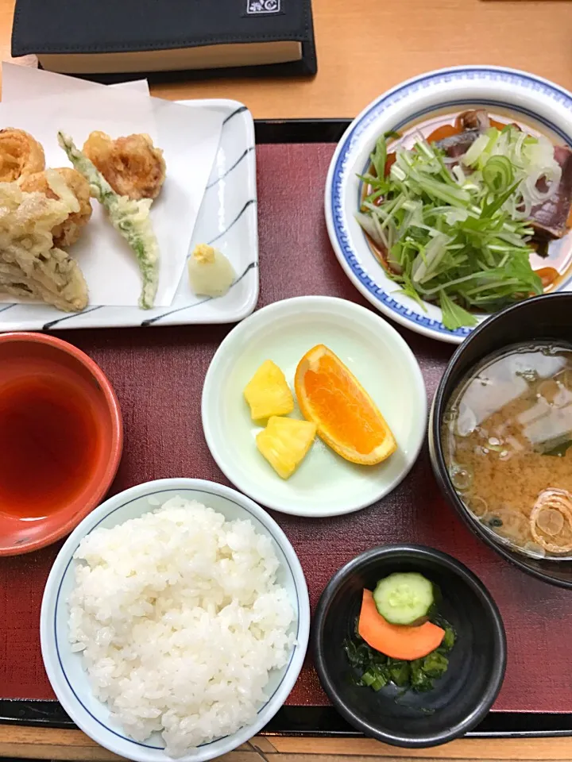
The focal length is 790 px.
I'm about to grab the pineapple chunk at (285, 443). How wide is it? [millimeters]

25 millimeters

How much is the width of the cooked white rice? [millimeters]

95 millimeters

will need to grip the tempura piece at (123, 220), how wide is it
[millimeters]

22 millimeters

